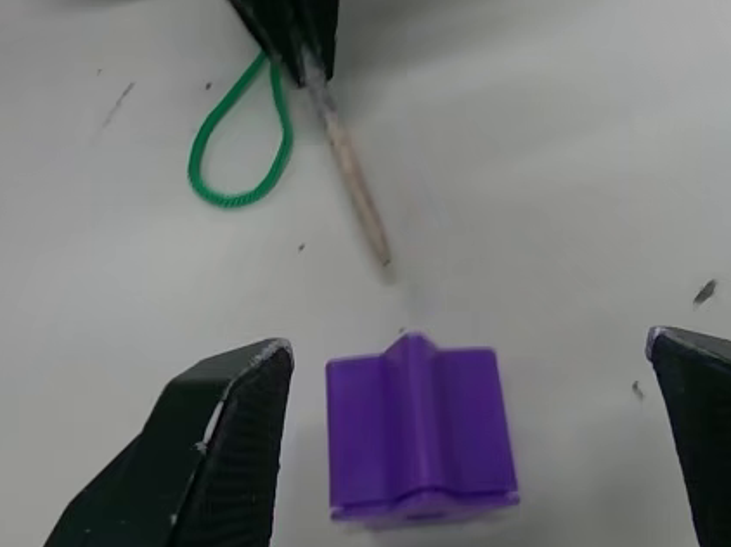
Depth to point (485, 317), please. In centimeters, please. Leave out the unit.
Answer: 15.0
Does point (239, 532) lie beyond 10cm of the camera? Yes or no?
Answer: No.
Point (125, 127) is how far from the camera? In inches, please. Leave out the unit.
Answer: 7.2
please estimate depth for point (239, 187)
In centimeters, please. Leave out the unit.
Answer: 17.0
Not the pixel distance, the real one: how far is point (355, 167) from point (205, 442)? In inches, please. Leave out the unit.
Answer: 4.2
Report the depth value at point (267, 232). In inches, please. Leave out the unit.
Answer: 6.5
